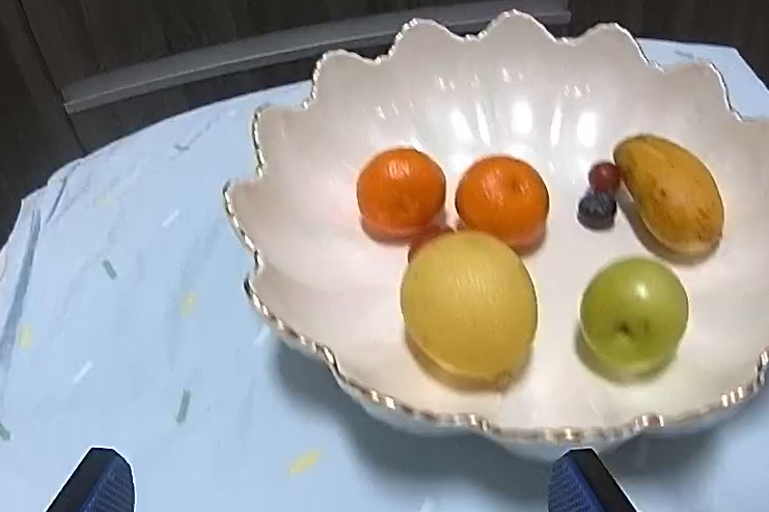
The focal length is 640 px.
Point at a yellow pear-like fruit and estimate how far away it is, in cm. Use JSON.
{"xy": [468, 307], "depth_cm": 23.8}
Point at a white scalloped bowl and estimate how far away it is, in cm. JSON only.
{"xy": [743, 165], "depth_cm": 28.3}
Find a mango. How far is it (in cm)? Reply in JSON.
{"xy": [670, 208], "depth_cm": 27.7}
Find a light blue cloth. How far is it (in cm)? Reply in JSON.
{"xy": [162, 372], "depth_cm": 29.3}
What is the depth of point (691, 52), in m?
0.412
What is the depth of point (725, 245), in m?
0.282
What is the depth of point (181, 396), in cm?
28.3
